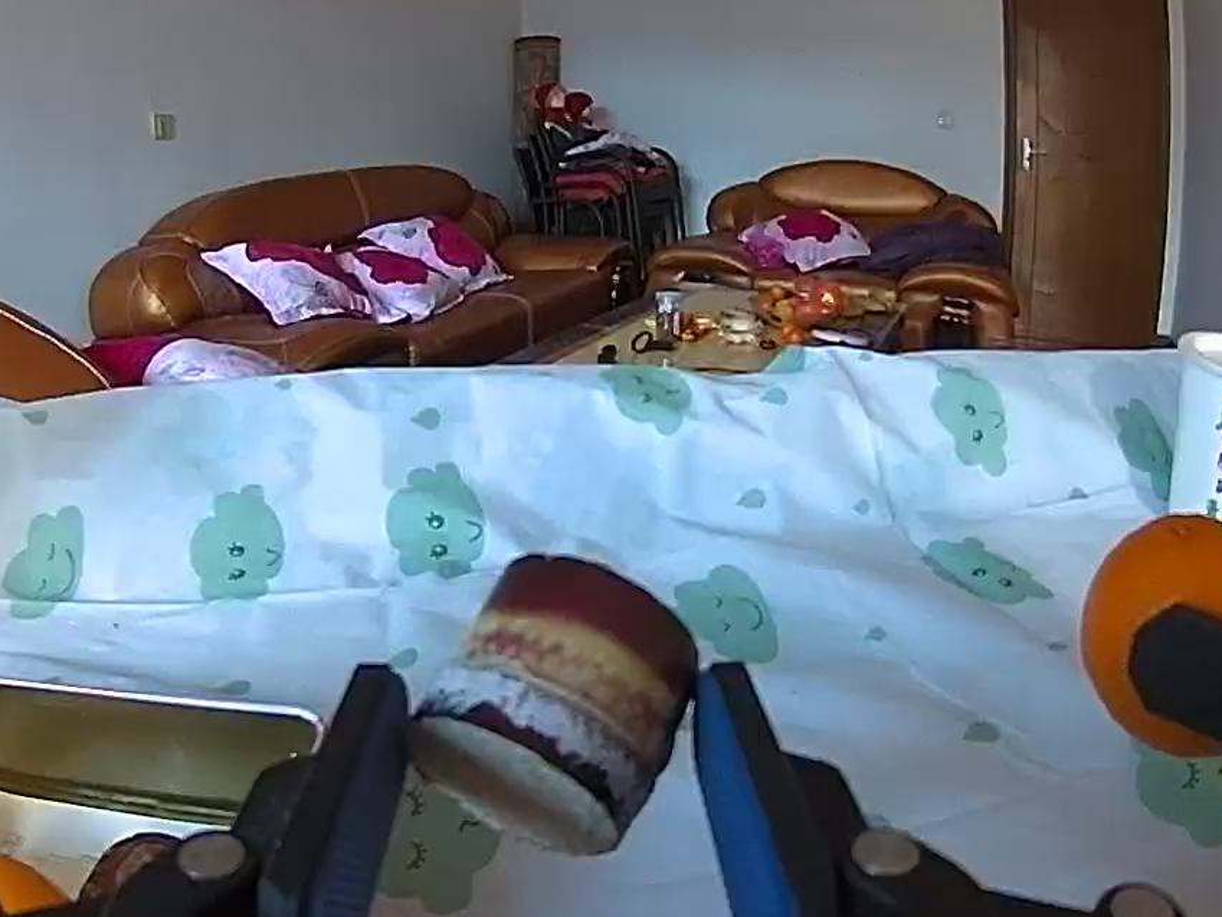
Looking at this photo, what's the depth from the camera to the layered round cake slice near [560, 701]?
10.5 centimetres, roughly.
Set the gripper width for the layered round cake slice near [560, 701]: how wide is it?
I'd estimate 3.1 centimetres.
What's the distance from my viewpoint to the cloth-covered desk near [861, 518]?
It's 40.8 centimetres away.
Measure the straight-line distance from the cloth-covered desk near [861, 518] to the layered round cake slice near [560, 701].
Estimated: 33.8 centimetres.
